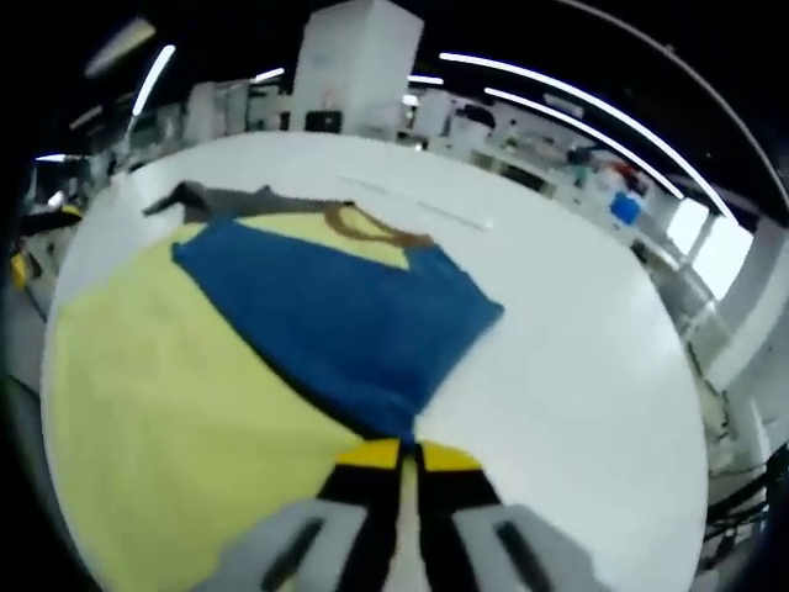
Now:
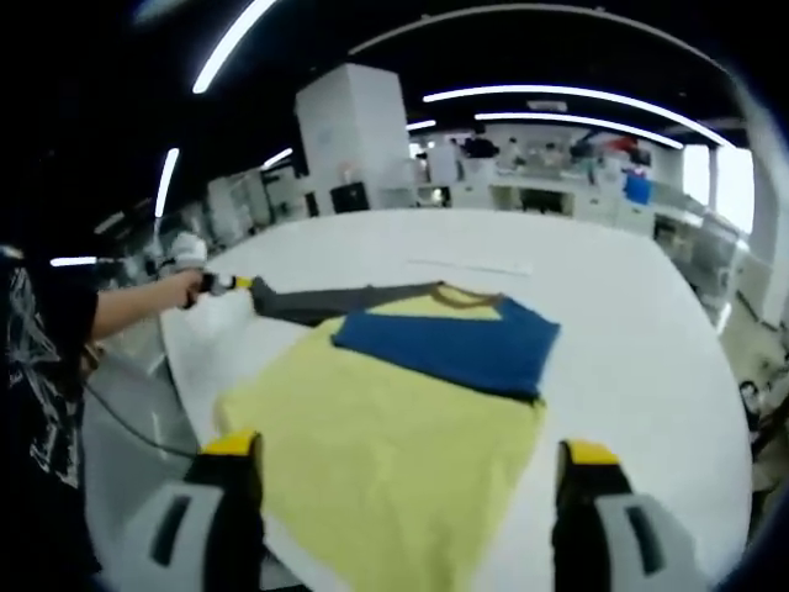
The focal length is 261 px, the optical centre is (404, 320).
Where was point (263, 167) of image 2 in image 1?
[253, 80]
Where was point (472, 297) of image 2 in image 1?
[380, 230]
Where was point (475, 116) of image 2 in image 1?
[485, 89]
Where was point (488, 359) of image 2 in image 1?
[351, 329]
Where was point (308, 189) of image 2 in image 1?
[286, 108]
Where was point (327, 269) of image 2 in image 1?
[240, 175]
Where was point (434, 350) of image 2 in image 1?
[274, 291]
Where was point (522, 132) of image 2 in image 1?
[525, 119]
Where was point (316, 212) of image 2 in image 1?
[284, 129]
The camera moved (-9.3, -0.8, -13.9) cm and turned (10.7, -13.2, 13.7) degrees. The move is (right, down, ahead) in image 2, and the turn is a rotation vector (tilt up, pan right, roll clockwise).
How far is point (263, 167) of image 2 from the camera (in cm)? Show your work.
In image 1: (253, 80)
Lens distortion: too large to triangulate
Depth by eye ≈ 469.1 cm
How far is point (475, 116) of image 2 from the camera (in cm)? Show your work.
In image 1: (485, 89)
Lens distortion: too large to triangulate
Depth by eye ≈ 464.4 cm
